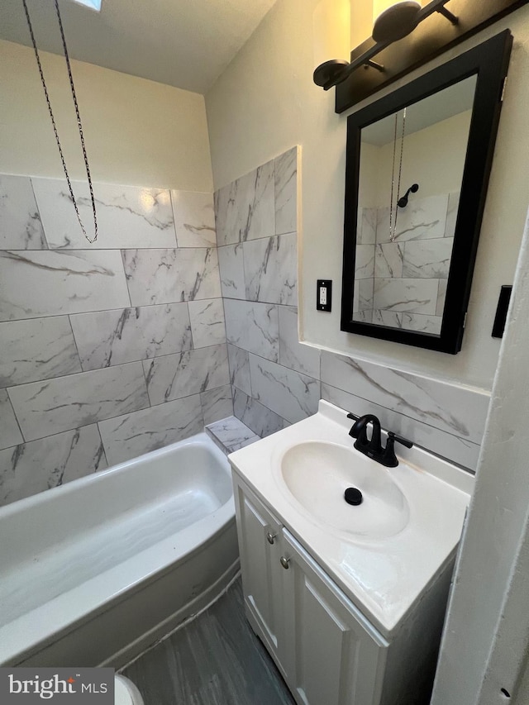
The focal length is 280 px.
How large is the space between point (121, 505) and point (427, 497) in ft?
5.64

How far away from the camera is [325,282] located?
110 cm

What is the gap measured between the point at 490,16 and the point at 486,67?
0.10m

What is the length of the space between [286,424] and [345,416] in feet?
1.56

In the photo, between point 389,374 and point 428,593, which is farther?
point 389,374

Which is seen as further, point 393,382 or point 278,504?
point 393,382

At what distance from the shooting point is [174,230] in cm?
162

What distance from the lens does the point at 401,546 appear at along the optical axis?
64cm

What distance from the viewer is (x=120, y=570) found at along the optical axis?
1106mm

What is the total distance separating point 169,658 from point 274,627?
0.56 metres

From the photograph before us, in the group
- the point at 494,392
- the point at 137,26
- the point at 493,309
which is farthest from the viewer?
the point at 137,26

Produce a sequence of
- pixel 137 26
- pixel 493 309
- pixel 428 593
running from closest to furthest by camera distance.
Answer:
pixel 428 593, pixel 493 309, pixel 137 26

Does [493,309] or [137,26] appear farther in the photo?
[137,26]

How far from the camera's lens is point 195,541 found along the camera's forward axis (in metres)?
1.21

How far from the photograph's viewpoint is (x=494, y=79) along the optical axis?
591mm

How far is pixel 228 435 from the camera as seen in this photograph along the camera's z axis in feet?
6.18

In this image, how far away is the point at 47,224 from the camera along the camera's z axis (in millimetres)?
1307

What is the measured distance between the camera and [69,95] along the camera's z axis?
127 cm

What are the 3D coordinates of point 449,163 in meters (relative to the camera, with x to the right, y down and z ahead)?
(0.47, -0.48, 0.71)

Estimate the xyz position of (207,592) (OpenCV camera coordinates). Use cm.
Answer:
(-27, 114, 132)

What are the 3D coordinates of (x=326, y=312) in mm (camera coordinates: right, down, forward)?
(255, -162, 1132)

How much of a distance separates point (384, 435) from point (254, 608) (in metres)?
0.87

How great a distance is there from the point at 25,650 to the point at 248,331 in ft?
4.86
